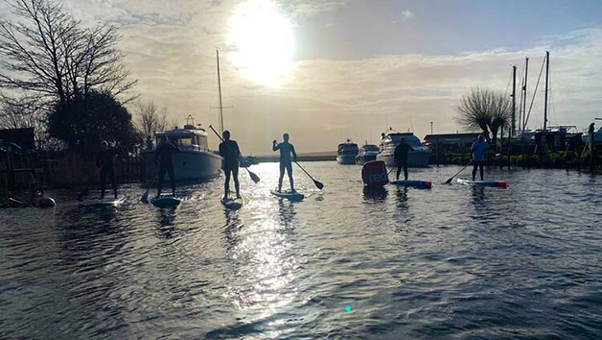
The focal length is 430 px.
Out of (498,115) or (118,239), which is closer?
(118,239)

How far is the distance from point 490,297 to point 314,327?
6.57ft

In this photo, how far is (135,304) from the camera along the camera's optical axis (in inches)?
184

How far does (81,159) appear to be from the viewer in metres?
26.7

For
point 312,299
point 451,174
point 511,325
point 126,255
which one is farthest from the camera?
point 451,174

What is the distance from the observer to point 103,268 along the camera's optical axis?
6.28m

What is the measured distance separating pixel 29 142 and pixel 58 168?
3.40m

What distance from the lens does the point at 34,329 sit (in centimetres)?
410

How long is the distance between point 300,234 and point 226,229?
186cm

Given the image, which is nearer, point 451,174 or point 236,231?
point 236,231

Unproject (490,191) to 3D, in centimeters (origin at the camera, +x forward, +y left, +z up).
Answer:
(1546, -684, -78)

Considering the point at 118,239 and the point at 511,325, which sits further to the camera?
the point at 118,239

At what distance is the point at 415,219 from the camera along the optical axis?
9.62 meters

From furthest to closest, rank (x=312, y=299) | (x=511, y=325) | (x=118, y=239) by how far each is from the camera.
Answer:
(x=118, y=239), (x=312, y=299), (x=511, y=325)

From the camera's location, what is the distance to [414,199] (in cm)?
1363

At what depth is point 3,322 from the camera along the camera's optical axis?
4309 millimetres

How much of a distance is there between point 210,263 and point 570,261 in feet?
16.4

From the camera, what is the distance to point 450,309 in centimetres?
425

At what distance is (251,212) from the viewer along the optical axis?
11883 mm

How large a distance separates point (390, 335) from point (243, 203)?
11.0 metres

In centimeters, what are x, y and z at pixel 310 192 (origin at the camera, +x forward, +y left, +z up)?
(1778, -38, -94)

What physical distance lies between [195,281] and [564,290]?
14.1ft

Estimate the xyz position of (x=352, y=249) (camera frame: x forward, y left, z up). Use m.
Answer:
(6.91, -0.83, -1.28)
